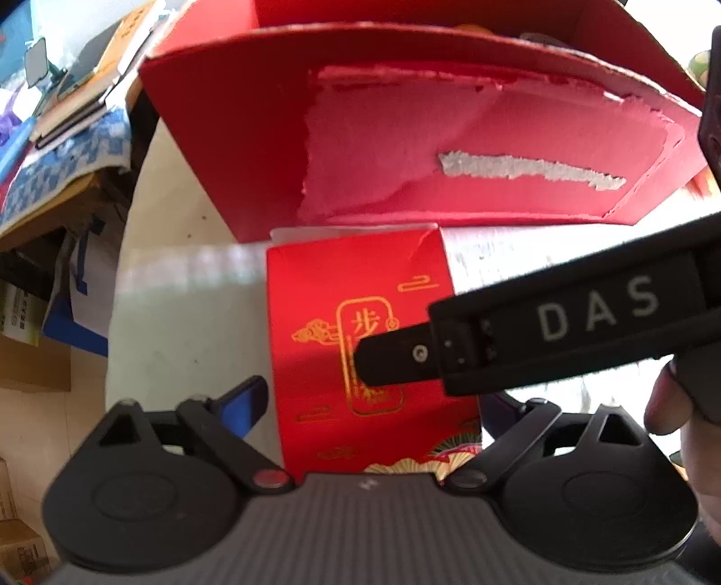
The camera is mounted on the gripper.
Going straight from the surface at (271, 66) to the surface at (403, 233) covers 0.087 metres.
A string stretched from the surface at (462, 403) to the surface at (194, 374) would measure 0.140 metres.
Comparing how far the surface at (232, 459) and the surface at (462, 403) are from the camera, the farther is the surface at (462, 403).
Looking through the camera, the surface at (403, 233) is about 0.142 metres away.
From the viewpoint of this photo, the surface at (194, 374) is 0.165 metres away.
In this photo, of the surface at (340, 278) and the surface at (183, 82), the one closer to the camera is the surface at (183, 82).
By my estimate, the surface at (271, 66) is 0.080 metres from the camera.
